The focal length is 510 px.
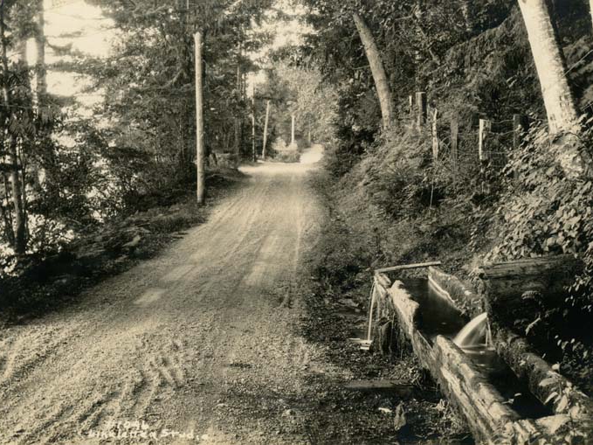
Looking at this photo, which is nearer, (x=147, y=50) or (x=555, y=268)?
(x=555, y=268)

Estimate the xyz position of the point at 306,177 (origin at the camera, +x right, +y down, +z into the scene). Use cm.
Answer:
(57, -241, 2770)

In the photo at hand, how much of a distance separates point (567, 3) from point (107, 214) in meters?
14.2

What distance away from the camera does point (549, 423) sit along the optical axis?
367cm

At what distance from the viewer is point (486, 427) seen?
4300 millimetres

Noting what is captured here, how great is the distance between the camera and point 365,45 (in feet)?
69.6

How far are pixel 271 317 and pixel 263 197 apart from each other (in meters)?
13.3

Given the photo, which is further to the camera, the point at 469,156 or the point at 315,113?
the point at 315,113

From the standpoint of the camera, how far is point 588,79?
9327mm

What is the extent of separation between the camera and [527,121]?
10.8 meters

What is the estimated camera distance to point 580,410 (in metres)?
3.91

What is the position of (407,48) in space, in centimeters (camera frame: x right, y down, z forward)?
(419, -655, 1922)

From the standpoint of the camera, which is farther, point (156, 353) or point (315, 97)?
point (315, 97)

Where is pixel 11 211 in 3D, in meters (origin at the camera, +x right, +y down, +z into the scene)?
(-6.45, -0.26, 11.80)

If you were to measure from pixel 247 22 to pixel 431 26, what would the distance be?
9.58 metres

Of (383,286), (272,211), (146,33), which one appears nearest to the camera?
(383,286)

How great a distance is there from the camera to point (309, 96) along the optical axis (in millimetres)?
34738

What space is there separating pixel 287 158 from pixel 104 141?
32432 mm

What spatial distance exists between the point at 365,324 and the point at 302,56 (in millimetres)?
17225

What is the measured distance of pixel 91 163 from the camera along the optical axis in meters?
14.8

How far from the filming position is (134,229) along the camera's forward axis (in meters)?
14.7

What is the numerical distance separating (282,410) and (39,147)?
997 cm

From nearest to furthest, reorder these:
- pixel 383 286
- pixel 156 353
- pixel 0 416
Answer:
pixel 0 416, pixel 156 353, pixel 383 286
